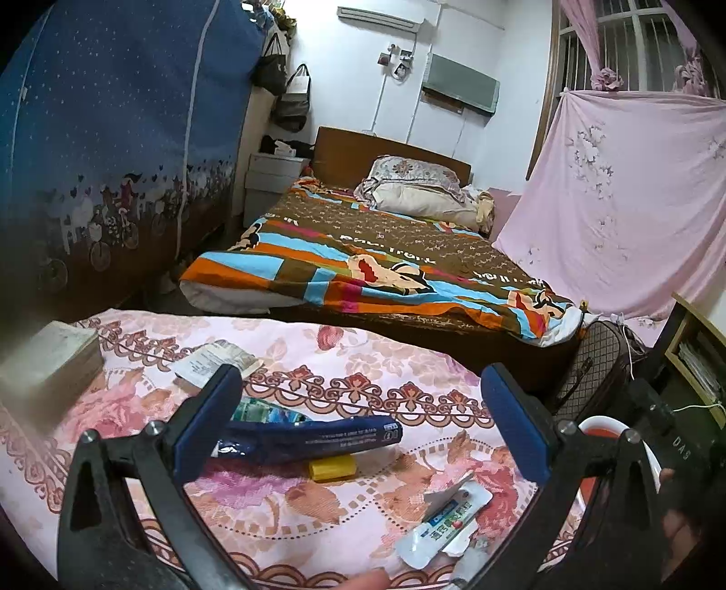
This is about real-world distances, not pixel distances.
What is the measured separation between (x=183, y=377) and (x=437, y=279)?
82.5 centimetres

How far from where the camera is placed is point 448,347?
2.108 ft

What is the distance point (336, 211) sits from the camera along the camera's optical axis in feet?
4.968

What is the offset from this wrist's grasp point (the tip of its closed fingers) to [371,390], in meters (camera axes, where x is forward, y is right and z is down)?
(0.093, 0.012, 0.051)

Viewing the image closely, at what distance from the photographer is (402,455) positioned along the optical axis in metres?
0.181

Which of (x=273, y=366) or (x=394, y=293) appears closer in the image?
(x=273, y=366)

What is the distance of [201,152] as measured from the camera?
1036 mm

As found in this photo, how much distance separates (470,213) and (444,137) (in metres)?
0.883

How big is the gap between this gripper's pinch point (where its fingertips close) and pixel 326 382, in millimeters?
103

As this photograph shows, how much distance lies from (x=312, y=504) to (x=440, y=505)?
76mm

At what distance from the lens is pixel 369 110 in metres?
2.130

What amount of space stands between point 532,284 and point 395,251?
2.082 ft

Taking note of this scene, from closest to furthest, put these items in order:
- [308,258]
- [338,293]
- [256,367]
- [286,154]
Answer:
[256,367]
[338,293]
[308,258]
[286,154]

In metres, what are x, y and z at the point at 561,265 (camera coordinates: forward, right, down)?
(1.165, 1.059, -0.122)

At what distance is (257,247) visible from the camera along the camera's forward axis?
29.59 inches

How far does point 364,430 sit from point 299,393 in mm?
72

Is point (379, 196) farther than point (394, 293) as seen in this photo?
Yes

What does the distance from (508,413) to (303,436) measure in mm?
118

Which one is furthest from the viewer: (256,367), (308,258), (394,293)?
(308,258)

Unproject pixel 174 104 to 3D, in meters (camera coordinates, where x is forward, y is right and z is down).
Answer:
(0.686, -0.679, -0.682)

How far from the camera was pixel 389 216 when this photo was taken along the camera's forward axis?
5.707 feet

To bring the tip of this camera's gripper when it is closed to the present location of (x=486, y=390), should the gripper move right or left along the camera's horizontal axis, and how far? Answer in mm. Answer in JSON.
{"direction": "right", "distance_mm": 53}

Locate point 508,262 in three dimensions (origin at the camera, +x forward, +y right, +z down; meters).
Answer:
(1.365, 0.824, -0.146)

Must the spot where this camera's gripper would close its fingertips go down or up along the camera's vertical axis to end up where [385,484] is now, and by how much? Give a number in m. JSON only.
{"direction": "down", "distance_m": 0.096}

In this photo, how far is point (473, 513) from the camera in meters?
0.124

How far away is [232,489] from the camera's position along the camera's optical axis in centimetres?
12.4
